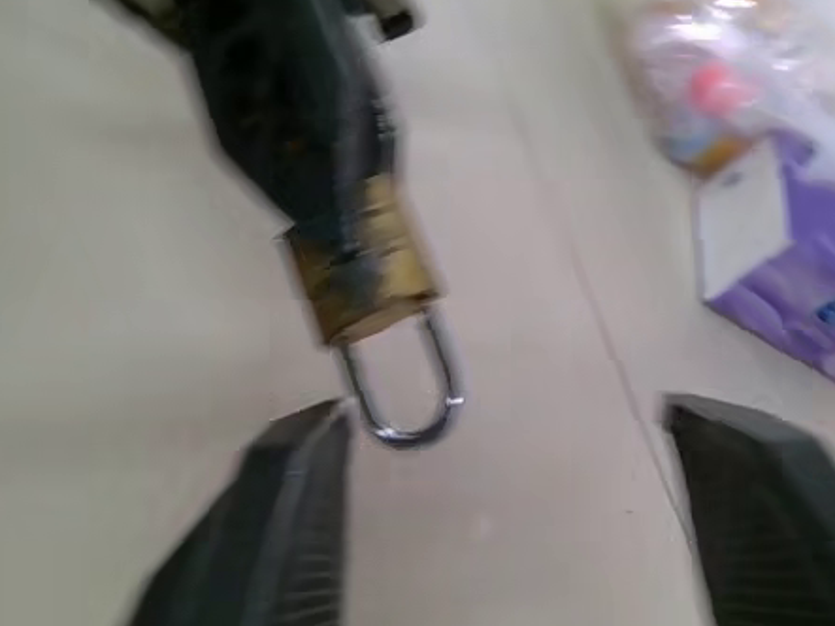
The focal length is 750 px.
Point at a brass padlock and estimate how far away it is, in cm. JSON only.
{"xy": [364, 295], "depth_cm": 13.4}
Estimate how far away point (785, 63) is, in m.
0.429
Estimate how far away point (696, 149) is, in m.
0.418
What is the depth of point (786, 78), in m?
0.421
